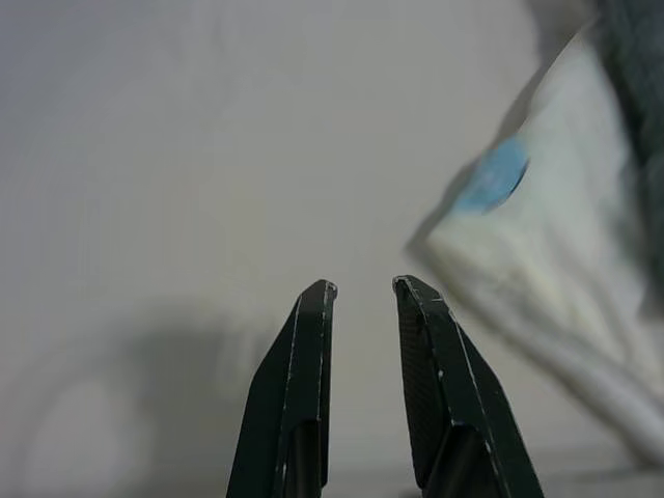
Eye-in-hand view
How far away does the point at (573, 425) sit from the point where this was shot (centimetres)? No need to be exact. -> Approximately 29 centimetres.
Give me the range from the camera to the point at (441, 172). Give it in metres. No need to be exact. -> Roughly 0.37 metres from the viewpoint.
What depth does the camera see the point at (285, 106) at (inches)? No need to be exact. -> Close to 16 inches.
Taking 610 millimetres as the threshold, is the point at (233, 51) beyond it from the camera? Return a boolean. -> False
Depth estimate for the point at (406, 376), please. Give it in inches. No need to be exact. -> 4 inches or so.
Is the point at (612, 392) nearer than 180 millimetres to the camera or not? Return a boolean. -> False
